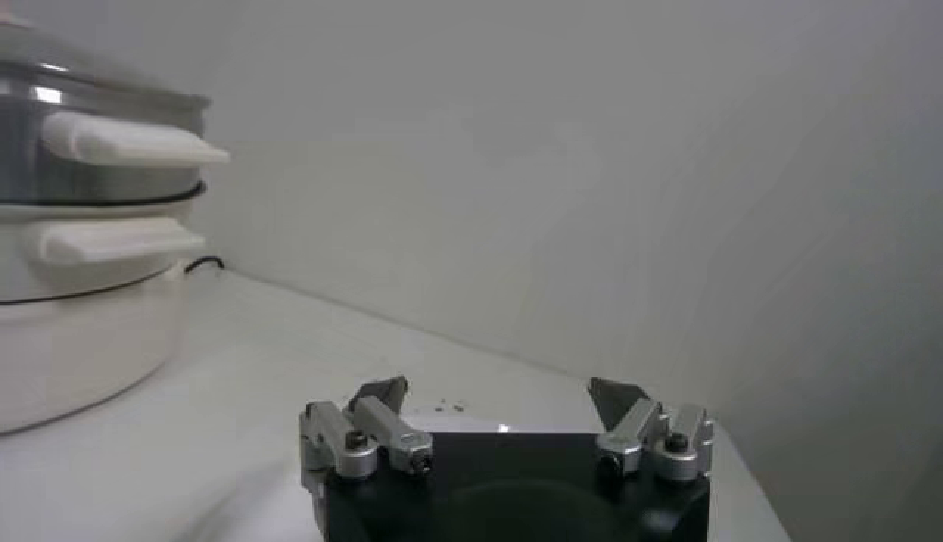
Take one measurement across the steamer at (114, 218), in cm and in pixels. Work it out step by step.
True size: about 22.0 cm
Opposite edges: (114, 68), (114, 395)
Size in the image = 395 - 68 = 327 px
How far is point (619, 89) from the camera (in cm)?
50.6
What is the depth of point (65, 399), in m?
0.309
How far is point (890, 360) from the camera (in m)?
0.502
